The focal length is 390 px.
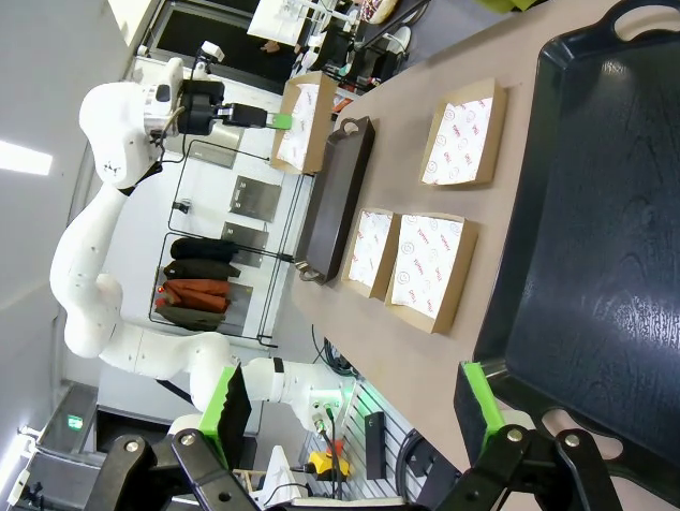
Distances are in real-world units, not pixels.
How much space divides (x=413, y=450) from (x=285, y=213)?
12.289 ft

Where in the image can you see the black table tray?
(599,246)

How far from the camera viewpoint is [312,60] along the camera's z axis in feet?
9.091

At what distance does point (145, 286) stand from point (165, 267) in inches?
14.86

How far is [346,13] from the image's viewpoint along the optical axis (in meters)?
2.898

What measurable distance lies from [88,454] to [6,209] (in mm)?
2326

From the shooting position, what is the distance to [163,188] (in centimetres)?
374.8

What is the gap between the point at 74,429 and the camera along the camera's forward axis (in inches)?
111.87

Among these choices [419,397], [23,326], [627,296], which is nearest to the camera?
[627,296]

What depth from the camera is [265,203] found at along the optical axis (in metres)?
4.150

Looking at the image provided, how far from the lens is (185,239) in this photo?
3.728 meters

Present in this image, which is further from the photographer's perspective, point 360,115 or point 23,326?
point 23,326

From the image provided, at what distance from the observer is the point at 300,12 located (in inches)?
107.05

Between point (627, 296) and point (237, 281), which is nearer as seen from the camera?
point (627, 296)

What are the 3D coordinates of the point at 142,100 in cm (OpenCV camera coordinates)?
(-29.8, -23.5, 50.4)

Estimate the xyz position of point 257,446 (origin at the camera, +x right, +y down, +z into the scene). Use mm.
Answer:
(-933, 2150, 3984)

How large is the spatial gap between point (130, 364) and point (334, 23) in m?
2.975

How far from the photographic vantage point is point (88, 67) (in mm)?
2450
